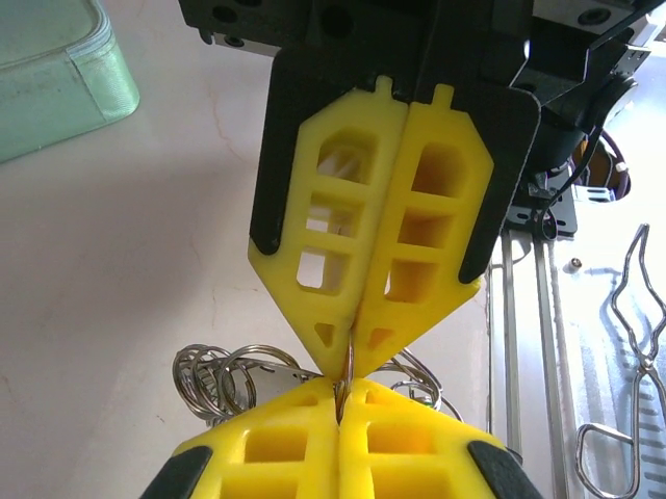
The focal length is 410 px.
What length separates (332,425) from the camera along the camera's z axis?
0.234 ft

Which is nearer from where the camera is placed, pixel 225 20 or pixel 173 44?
pixel 225 20

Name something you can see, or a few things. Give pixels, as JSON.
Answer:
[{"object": "keyring", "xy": [349, 364]}]

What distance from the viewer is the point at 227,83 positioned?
49.1cm

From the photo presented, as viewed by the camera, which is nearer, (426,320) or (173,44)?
(426,320)

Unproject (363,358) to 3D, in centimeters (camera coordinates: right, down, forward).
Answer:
(0.7, 2.4, 9.1)

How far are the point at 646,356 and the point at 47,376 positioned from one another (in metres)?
0.457

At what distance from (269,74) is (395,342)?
483 mm

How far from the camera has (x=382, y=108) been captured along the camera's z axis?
0.245 feet

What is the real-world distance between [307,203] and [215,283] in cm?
28.2

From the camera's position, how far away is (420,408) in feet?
0.252

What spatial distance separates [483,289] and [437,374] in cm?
8.8

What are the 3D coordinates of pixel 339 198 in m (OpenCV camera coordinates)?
(0.001, -0.010, 0.079)

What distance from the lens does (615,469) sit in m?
0.274

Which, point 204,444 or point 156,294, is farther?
point 156,294

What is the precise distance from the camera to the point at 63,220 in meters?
0.372

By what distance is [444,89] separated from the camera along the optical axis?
2.90 inches

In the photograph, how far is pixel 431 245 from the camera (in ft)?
0.286
